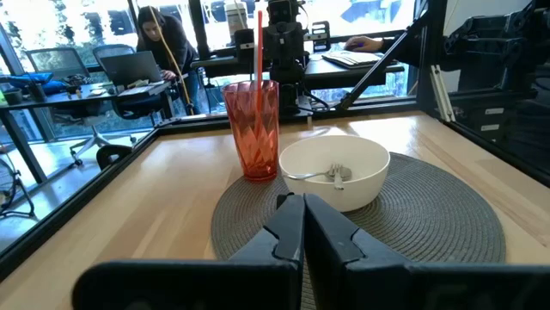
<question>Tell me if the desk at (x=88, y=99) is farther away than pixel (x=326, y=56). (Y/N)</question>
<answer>Y</answer>
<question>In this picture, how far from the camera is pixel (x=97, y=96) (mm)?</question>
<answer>Roughly 1733 mm.</answer>
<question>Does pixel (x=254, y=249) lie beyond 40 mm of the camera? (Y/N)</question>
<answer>Y</answer>
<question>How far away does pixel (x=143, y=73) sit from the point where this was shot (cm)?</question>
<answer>Around 191.2 cm.</answer>
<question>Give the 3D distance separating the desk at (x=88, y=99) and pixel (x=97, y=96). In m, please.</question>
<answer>Best guess: 0.058 m.</answer>
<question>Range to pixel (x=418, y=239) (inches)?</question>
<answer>The camera is 12.4 in from pixel (x=418, y=239).</answer>
